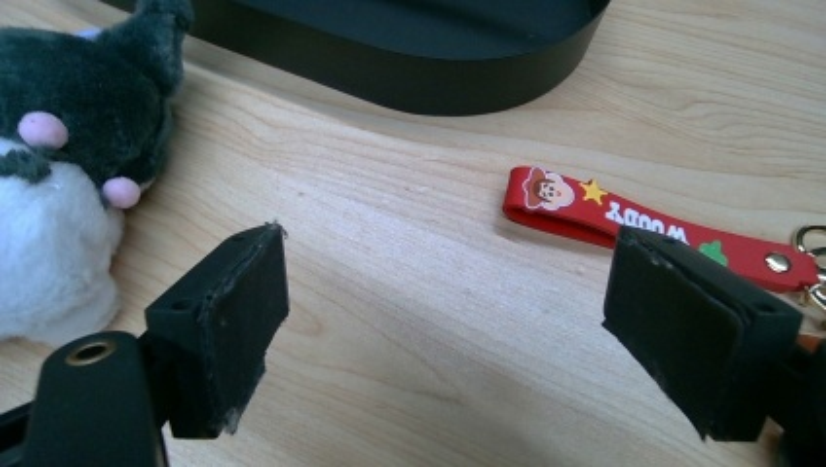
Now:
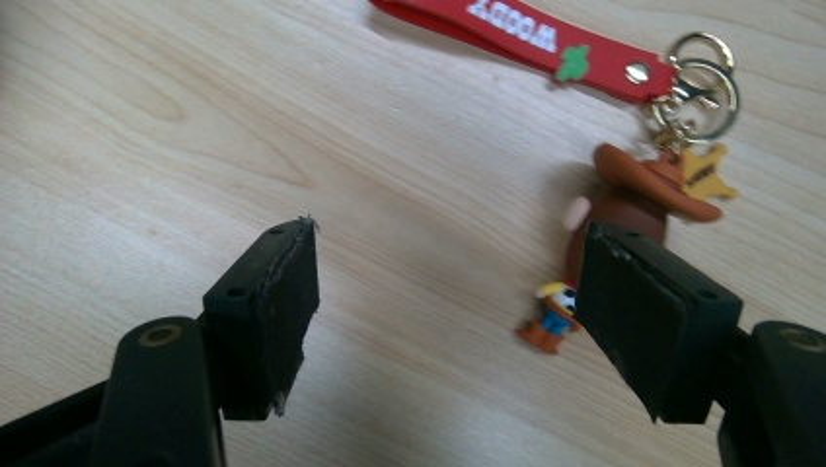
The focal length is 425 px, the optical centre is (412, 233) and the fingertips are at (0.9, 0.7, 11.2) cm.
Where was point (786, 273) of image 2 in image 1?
out of view
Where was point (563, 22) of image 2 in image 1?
[687, 222]
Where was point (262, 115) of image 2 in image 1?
[404, 324]
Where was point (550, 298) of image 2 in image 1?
out of view
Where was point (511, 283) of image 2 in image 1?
out of view
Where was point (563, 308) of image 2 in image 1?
out of view
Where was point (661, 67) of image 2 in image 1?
[798, 256]
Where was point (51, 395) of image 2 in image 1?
out of view
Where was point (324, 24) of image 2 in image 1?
[462, 235]
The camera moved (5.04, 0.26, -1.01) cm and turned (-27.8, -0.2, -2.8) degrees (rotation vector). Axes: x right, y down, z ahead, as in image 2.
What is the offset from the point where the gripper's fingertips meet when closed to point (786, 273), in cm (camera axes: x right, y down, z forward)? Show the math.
Match in image 1: out of view, so can't triangulate
Estimated depth ≈ 15.4 cm
Right of the camera ≈ 13.7 cm
Down from the camera ≈ 1.5 cm
From the fingertips = (right, down, depth) - fingertips = (13.7, 1.5, 15.4) - (0.9, 0.7, 11.2) = (12.8, 0.8, 4.2) cm
Would closing now pinch that exact spot? no
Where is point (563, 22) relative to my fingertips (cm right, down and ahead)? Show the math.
Match in image 1: (687, 222)
Lens distortion: small
Corrected for the turn = (687, 222) rotated by (27.8, 0.2, 2.8) degrees = (733, 11)
Parallax in x = 733 - 563 = 170 px
Pixels from centre = 733 - 412 = 321 px
Depth = (focal length × move right - pixels from centre × move ahead) / parallax = (425 × 5.04 - 321 × (-1.01)) / 170 = (2142 - (-324.21)) / 170 = 2466.21 / 170 = 14.5 cm
Right of the camera = (x - centre x) × depth / focal length = (563 - 412) × 14.5 / 425 = 5.2 cm
Down from the camera = (y - centre y) × depth / focal length = (22 - 233) × 14.5 / 425 = -7.2 cm
From the fingertips = (right, down, depth) - fingertips = (5.2, -7.2, 14.5) - (0.9, 0.7, 11.2) = (4.3, -7.9, 3.3) cm
Would closing now pinch that exact spot? no
